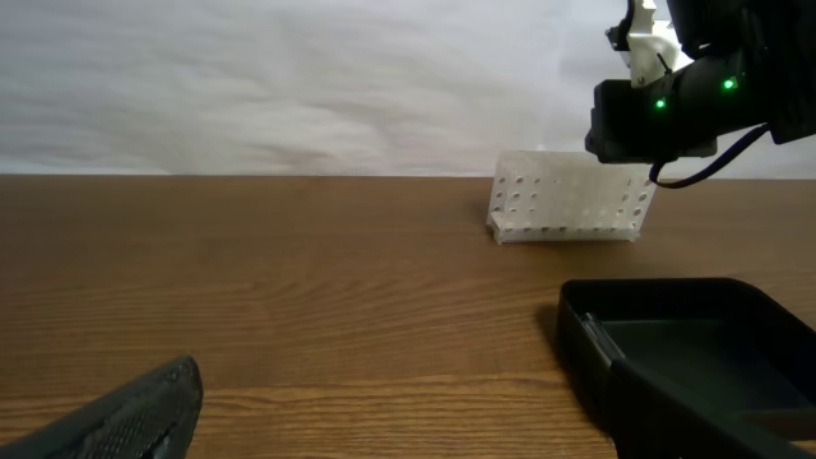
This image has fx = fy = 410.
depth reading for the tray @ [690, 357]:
33.6 cm.
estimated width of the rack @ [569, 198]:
10.5 cm.
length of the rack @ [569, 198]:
18.9 cm.
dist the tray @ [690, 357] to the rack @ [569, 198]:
19.9 cm.
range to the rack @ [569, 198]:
46.8 cm.
